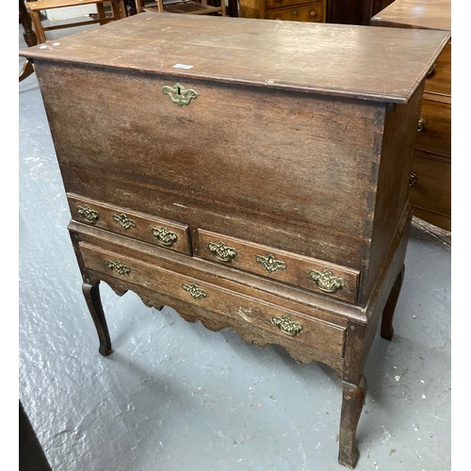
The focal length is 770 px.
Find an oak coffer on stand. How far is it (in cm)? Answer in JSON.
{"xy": [243, 175], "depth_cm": 193.7}
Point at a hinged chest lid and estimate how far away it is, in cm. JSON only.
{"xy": [261, 55], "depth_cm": 195.6}
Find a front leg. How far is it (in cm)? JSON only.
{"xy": [350, 421], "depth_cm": 213.4}
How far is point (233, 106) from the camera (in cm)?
184.9
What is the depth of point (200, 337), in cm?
271.5
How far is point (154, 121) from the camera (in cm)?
199.4
